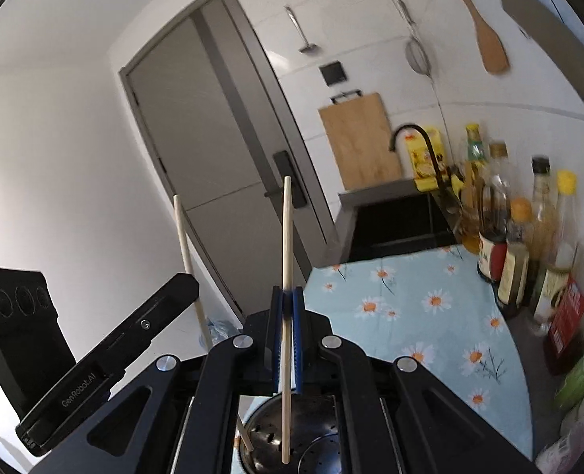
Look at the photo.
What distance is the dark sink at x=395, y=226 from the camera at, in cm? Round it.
It's 95 cm away.
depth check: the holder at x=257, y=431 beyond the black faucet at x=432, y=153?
No.
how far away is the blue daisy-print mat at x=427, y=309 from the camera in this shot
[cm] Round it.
The depth is 39 cm.
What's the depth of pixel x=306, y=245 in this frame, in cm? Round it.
128 cm, roughly.
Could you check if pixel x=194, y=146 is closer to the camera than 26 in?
No.
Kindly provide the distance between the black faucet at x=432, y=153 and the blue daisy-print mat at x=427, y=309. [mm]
The distance is about 575 mm.
